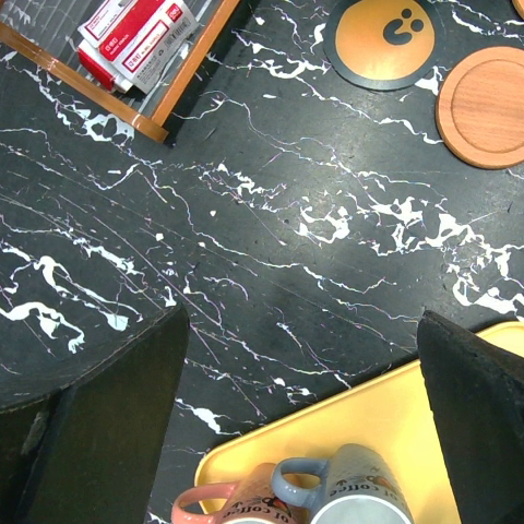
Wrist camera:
Prompt: How far is it, along the gripper's heading, from the fingertips to the orange-brown coaster at 499,100 in millimetres?
Response: 218mm

Prompt: How far are you from the light blue cup? Measure from the fingertips. Report lengths in millimetres.
Response: 167mm

Prompt: What's the left-right separation from the fingertips to the orange-brown coaster at 499,100 in millimetres?
Response: right by 145mm

